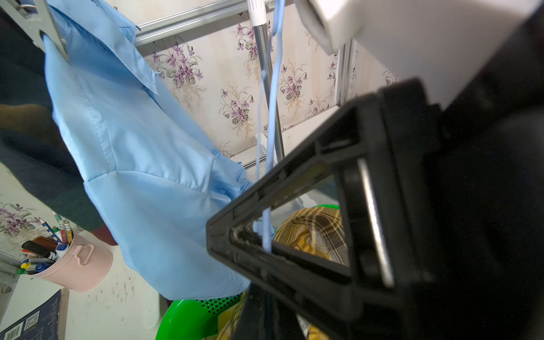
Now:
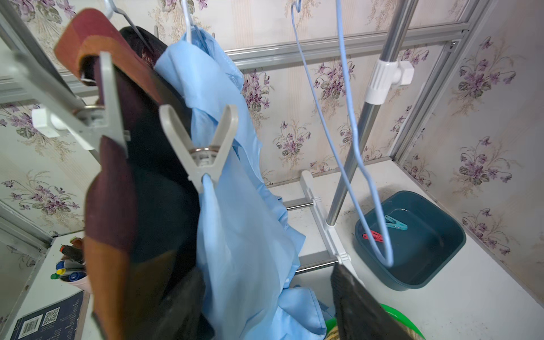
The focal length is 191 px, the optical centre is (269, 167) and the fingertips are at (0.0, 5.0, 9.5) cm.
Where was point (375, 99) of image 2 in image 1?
[256, 19]
